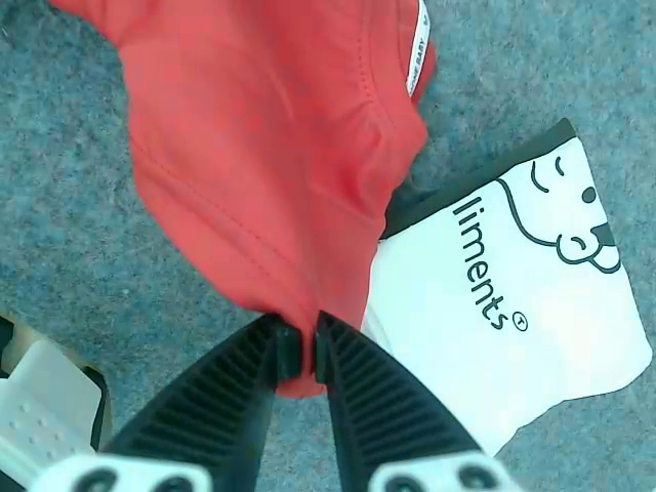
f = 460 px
**In three-dimensional space, how far apart are point (324, 405) and point (574, 251) (inches)? Format: JSON**
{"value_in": 7.1}

**How far off is point (324, 405) from whoever took this picture (inches)? Format: JSON**
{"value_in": 11.8}

**nearer the camera? point (437, 451) or point (558, 292)
Format: JSON**
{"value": "point (437, 451)"}

**Tell me how far it is between point (134, 408) and point (558, 292). [inches] Format: JSON**
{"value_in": 10.0}

**Does the gap between the lens and point (134, 408) exceed 20 inches? Format: JSON**
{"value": false}

